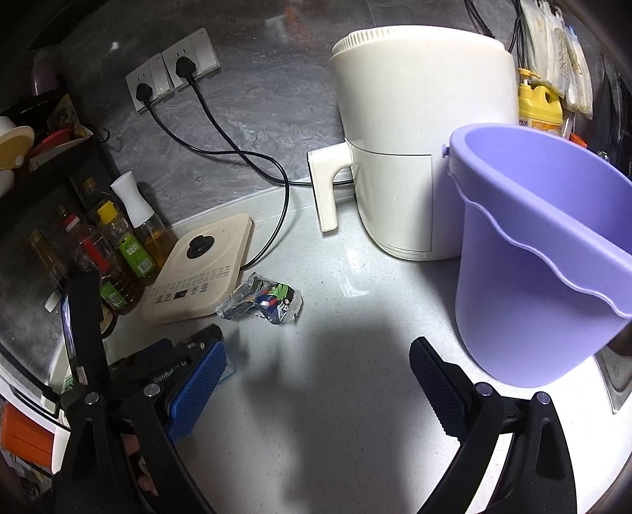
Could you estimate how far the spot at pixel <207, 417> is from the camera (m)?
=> 0.197 m
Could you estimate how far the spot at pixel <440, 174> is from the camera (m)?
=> 0.187 m
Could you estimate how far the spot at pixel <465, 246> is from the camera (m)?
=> 0.154 m
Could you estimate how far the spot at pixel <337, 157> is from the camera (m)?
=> 0.263 m
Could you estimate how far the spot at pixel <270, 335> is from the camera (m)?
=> 0.259 m
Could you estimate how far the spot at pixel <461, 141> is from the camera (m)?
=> 0.111 m
